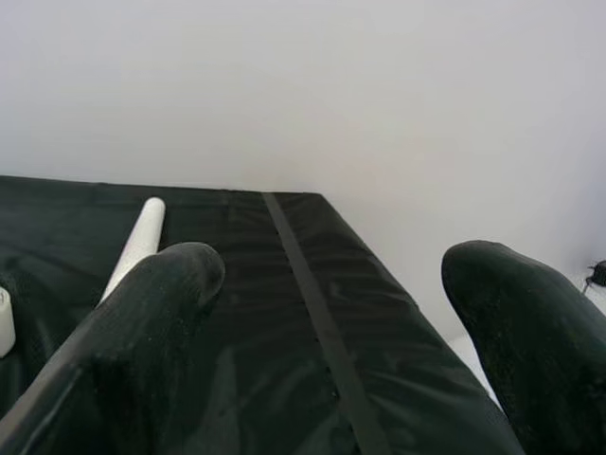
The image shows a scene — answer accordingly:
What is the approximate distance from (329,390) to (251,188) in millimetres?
441

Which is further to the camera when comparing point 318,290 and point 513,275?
point 318,290

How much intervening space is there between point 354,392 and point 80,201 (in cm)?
45.2

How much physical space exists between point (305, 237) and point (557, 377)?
0.41 meters

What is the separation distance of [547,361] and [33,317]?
32.3cm

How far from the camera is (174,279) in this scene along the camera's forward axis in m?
0.08

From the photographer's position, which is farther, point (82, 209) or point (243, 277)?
point (82, 209)

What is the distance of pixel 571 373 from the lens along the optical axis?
59 millimetres

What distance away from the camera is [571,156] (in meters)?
0.78

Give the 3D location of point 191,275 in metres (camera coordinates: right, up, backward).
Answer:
(-0.024, -0.011, -0.081)

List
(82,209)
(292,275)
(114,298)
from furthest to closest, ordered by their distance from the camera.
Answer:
(82,209)
(292,275)
(114,298)

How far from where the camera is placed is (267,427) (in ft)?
0.68

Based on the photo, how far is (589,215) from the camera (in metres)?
0.82

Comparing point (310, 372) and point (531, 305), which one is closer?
point (531, 305)

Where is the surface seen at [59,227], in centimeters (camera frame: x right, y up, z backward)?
(-27.9, -0.5, -42.7)

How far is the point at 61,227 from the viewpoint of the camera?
425mm

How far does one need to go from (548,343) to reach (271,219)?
18.10 inches

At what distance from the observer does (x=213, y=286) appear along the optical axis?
0.300 feet

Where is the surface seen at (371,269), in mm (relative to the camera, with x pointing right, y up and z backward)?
(68, -49, -394)

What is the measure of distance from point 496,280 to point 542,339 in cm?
1.7

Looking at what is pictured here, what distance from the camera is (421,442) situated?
20.3 cm

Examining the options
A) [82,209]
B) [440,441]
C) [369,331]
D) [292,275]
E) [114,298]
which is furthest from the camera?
[82,209]

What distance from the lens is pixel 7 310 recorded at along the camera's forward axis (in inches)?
10.28
